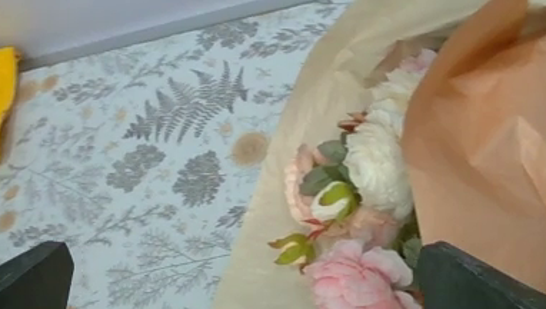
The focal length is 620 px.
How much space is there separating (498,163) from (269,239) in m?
0.211

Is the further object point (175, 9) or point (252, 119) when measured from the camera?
point (175, 9)

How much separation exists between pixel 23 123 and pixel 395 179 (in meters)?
0.562

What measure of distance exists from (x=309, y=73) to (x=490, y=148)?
0.208 meters

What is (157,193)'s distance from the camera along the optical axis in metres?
0.631

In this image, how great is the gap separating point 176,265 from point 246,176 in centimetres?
10.7

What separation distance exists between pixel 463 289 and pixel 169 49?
26.09 inches

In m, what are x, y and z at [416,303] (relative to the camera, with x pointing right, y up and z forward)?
(0.087, -0.091, 0.377)

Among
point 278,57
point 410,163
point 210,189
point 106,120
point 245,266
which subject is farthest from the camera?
point 106,120

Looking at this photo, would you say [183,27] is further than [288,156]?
Yes

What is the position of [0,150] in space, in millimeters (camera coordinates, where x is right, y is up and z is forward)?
(-353, 5, 785)

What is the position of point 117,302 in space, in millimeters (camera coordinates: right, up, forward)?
(-149, -142, 582)

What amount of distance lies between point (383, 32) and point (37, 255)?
17.41 inches

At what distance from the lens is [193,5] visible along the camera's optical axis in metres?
0.754

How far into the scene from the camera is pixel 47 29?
32.35 inches

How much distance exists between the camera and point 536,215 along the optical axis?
0.389 metres

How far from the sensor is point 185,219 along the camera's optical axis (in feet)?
1.971

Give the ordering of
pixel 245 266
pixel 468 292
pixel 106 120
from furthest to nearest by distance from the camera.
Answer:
pixel 106 120 → pixel 245 266 → pixel 468 292

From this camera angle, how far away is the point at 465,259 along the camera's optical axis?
12.5 cm

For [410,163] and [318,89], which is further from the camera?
[318,89]

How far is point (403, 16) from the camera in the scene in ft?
1.675

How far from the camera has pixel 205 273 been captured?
22.01 inches

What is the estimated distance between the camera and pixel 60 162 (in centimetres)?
72.2
